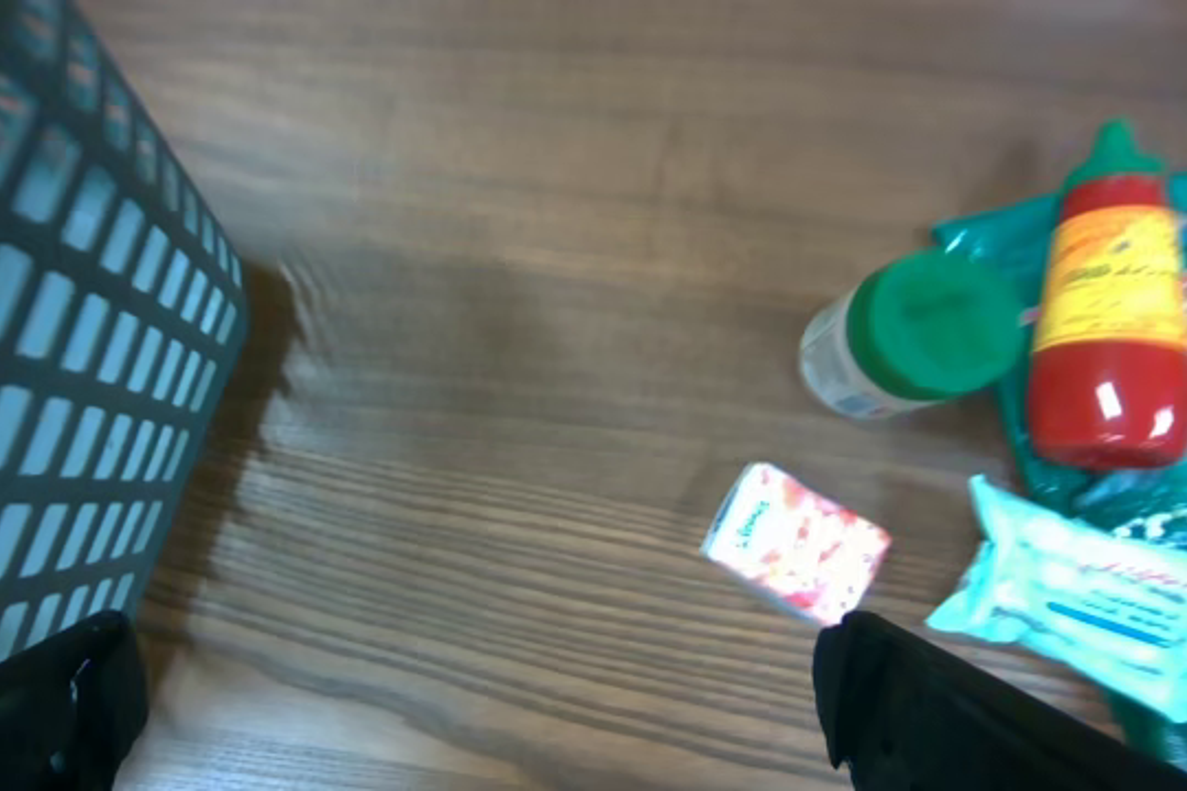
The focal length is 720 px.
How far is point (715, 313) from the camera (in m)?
0.40
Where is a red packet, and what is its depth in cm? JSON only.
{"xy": [792, 541], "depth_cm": 35.0}
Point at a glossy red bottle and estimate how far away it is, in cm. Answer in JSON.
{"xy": [1111, 372], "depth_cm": 32.3}
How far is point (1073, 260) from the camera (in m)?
0.35
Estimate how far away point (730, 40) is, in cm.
43.1
